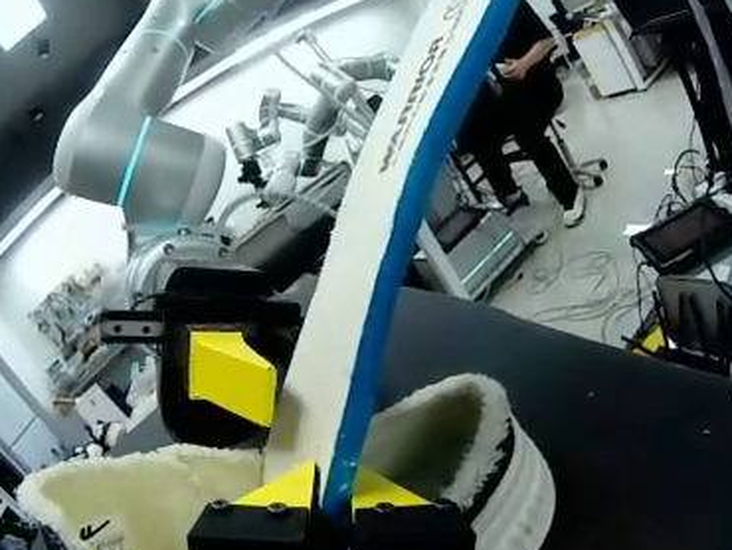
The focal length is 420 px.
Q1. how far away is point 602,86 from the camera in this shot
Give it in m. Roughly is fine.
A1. About 3.16 m.

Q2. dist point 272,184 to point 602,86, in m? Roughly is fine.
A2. About 3.36 m.

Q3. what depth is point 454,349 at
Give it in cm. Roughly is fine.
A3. About 26 cm.

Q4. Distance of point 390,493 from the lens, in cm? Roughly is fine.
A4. About 10 cm.

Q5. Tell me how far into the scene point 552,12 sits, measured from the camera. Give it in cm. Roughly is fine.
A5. About 505 cm.

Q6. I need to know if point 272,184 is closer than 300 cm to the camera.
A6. Yes.

